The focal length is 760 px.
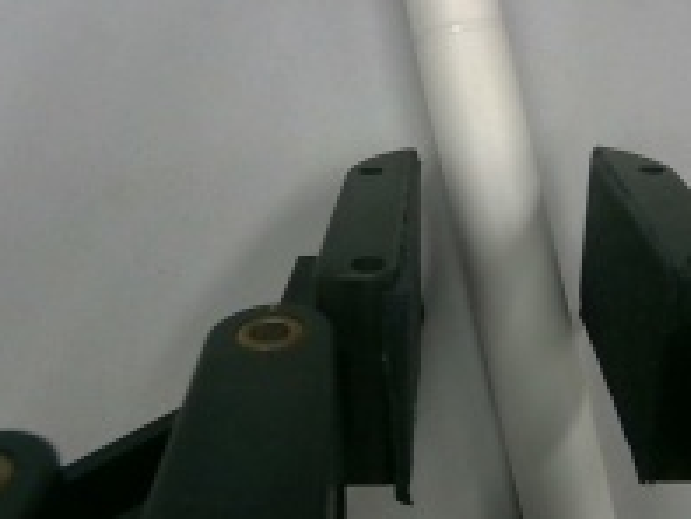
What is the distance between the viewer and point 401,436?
0.268 ft

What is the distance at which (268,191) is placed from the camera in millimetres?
111

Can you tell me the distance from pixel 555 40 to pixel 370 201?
4.6 cm

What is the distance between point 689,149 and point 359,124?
0.168ft

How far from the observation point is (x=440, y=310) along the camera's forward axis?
112 mm

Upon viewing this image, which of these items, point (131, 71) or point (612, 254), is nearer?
point (612, 254)

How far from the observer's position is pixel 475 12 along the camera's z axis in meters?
0.102

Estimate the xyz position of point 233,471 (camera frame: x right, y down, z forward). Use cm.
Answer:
(-0.8, 1.6, 5.9)

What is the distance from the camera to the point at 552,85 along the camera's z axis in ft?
0.369

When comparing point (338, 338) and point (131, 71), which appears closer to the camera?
point (338, 338)

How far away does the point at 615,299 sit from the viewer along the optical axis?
0.086 metres

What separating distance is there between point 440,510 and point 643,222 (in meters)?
0.055

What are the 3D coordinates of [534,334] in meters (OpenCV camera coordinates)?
(0.026, 0.010, 0.103)

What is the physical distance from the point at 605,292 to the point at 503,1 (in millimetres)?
49

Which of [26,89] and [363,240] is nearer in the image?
[363,240]

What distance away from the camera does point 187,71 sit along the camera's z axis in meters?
0.112

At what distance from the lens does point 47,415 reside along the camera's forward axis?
0.361 feet
